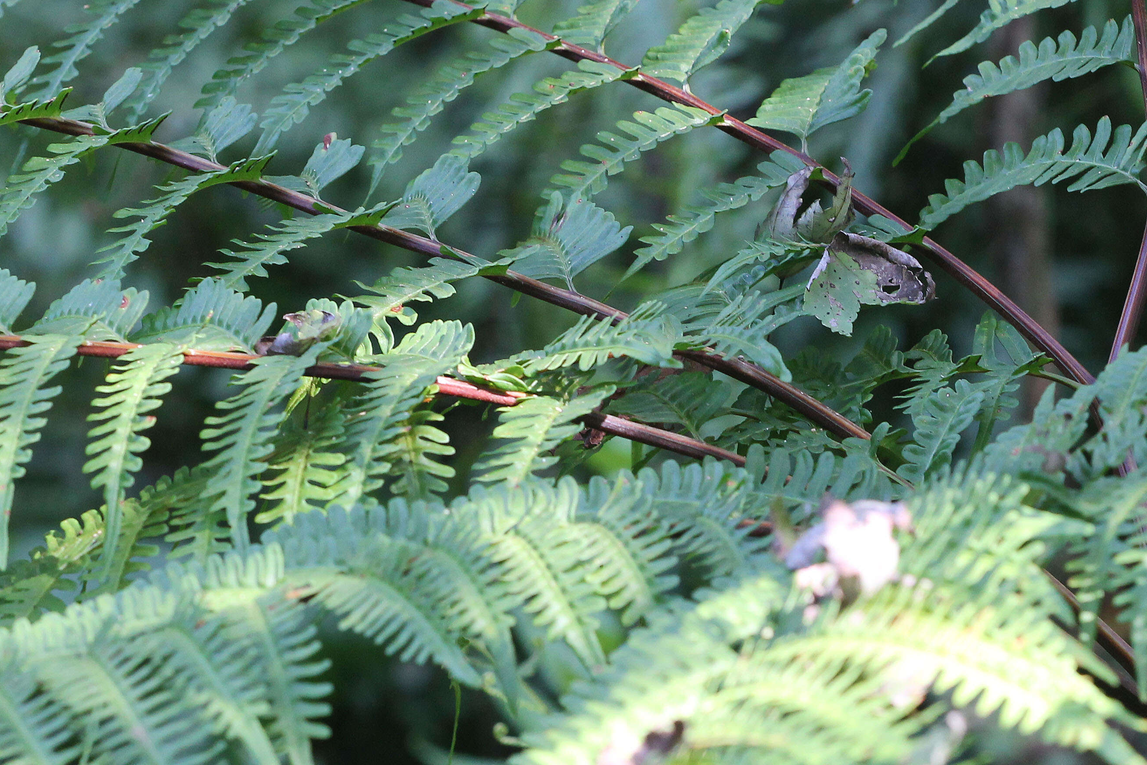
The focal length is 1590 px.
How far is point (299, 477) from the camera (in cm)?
49.6
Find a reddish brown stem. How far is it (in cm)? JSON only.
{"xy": [588, 56], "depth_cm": 59.7}
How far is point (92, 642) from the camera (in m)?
0.416
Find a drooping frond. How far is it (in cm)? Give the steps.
Pixel: (1044, 168)
Edge pixels: (927, 201), (1142, 142)
Apparent span = sqrt((1142 - 927)^2 + (201 - 142)^2) = 223 px
Physical span: about 7.9 cm
Depth = focal length * physical span / apparent span = 1590 * 7.9 / 223 = 56.3 cm
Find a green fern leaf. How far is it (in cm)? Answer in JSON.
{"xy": [36, 386], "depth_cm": 48.3}
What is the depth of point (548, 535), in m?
0.441
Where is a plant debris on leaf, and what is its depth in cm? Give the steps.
Pixel: (845, 257)
Edge pixels: (783, 192), (890, 302)
Apparent span = sqrt((890 - 783)^2 + (302 - 192)^2) = 153 px
Physical span: about 5.4 cm
Depth = focal length * physical span / apparent span = 1590 * 5.4 / 153 = 56.1 cm
